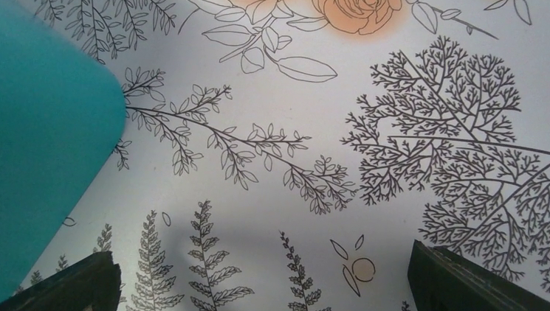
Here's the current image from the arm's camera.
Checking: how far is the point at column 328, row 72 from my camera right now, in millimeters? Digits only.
107

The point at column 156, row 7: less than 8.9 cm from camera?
no

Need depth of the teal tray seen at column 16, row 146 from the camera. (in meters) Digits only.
0.076

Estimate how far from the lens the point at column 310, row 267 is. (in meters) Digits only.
0.102

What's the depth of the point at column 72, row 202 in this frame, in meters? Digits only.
0.111

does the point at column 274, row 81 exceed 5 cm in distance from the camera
yes

